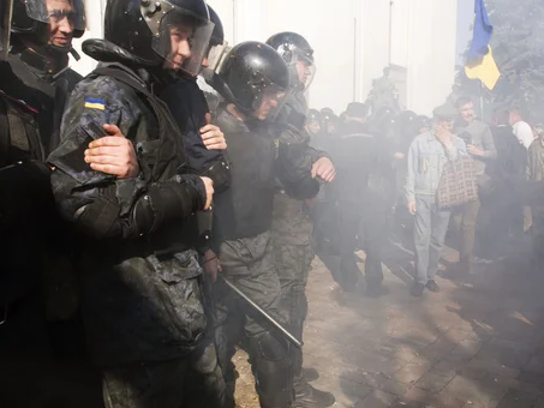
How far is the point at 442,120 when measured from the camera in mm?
6127

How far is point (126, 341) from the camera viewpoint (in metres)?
2.02

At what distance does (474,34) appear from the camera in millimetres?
12850

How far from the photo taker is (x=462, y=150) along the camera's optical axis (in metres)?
6.19

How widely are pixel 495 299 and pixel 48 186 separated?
16.5ft

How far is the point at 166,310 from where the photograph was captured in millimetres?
2056

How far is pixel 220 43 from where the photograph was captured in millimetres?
3625

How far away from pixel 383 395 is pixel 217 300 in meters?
1.33

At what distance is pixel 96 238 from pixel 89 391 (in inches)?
46.7

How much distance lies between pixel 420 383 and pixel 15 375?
273 cm

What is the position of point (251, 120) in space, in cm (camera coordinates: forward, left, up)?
(332, 13, 52)

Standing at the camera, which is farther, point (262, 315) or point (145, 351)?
point (262, 315)

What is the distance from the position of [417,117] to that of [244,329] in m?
8.32

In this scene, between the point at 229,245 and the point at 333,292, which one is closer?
the point at 229,245

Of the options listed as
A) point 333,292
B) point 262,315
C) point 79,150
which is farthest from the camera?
point 333,292

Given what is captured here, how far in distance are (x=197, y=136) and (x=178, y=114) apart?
0.18 metres

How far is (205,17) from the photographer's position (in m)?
2.36

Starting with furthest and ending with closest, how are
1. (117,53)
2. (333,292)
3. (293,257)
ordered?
1. (333,292)
2. (293,257)
3. (117,53)

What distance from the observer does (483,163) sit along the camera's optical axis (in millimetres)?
7620

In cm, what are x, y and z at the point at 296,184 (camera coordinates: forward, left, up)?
(357, -16, 13)

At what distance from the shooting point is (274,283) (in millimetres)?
3147

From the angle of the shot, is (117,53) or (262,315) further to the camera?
(262,315)

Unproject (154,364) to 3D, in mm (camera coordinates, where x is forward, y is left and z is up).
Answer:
(2053, 455, -619)
